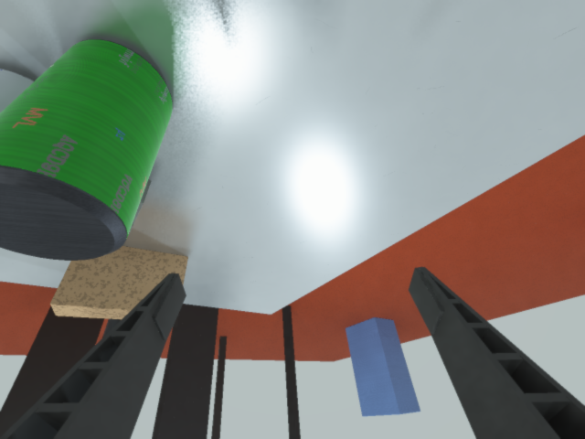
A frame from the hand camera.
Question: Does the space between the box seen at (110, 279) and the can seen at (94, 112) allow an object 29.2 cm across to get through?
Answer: nope

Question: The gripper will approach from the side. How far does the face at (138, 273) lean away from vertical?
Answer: approx. 0°

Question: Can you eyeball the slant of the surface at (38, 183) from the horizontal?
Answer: approx. 45°

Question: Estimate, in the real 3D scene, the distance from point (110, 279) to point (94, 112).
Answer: approx. 26.3 cm

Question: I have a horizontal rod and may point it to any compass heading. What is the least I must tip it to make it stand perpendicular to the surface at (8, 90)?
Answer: approx. 0°

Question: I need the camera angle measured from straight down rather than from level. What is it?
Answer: approx. 53°

